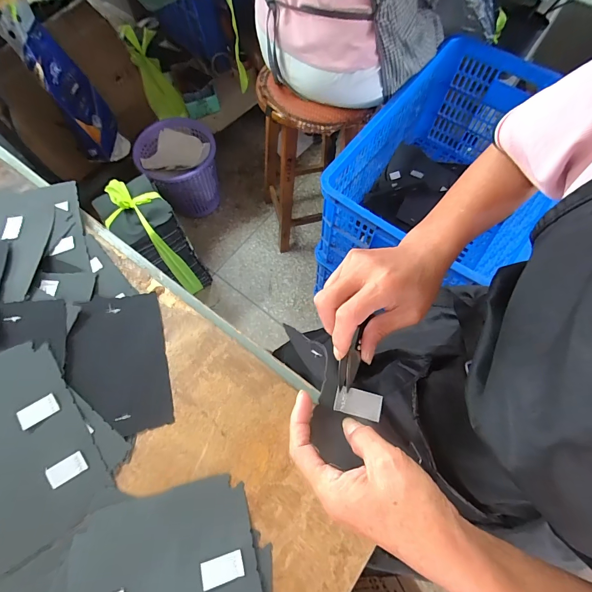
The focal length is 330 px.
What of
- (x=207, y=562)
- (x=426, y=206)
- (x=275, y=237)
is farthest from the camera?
(x=275, y=237)

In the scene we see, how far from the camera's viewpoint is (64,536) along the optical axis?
0.33 meters

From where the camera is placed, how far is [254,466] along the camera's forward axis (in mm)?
355

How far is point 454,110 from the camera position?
997mm

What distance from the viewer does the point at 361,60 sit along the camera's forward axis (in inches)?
26.26

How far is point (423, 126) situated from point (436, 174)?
0.16 m

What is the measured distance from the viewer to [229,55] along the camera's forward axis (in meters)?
1.49

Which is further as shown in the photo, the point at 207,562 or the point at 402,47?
the point at 402,47

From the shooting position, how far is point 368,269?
0.25m

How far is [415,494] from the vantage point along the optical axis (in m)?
0.19

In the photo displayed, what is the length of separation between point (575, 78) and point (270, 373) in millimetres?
392

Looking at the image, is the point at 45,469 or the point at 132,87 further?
the point at 132,87

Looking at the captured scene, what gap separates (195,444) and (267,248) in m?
1.08

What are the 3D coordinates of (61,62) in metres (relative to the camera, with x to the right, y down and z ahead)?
(-0.751, -0.746, 1.065)

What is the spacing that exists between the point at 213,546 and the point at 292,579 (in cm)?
8.2

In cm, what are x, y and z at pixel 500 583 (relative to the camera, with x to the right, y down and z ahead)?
(10.9, 15.3, 17.7)

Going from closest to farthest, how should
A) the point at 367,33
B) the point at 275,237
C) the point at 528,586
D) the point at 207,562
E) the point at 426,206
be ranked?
the point at 528,586, the point at 207,562, the point at 367,33, the point at 426,206, the point at 275,237

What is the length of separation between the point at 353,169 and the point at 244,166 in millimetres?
926

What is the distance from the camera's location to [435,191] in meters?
1.01

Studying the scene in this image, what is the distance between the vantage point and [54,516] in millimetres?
329

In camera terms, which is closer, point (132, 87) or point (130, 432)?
point (130, 432)

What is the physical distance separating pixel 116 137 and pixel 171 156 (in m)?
0.20

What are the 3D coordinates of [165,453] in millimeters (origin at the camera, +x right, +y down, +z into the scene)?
(-138, 168, 355)
